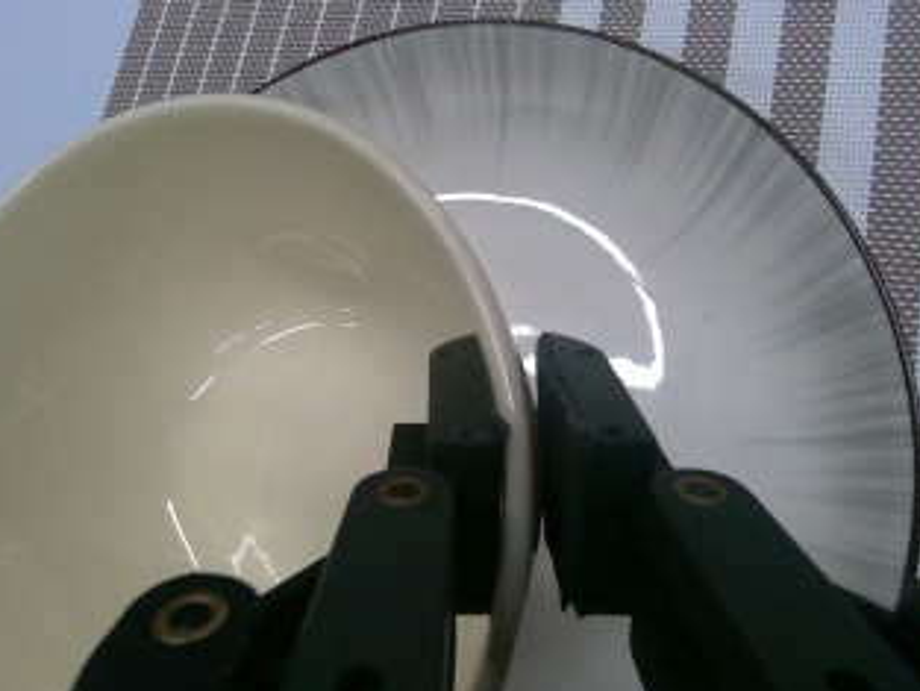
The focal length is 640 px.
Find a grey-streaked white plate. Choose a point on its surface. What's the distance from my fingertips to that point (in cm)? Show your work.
Where the fingertips would meet: pixel (504, 388), depth: about 11.2 cm
Grey-streaked white plate: pixel (656, 227), depth: about 14.3 cm
Forward = object depth - fingertip depth = 14.3 - 11.2 = 3.1 cm
Right of the fingertips: about 3.7 cm
Down from the fingertips: about -3.4 cm
Straight-line distance = sqrt(forward^2 + right^2 + down^2) = sqrt(3.1^2 + 3.7^2 + (-3.4)^2) = 5.9 cm
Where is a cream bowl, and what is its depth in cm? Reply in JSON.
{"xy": [201, 298], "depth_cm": 13.5}
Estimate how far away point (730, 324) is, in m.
0.133
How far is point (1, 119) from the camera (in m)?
0.233
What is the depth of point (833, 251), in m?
0.115
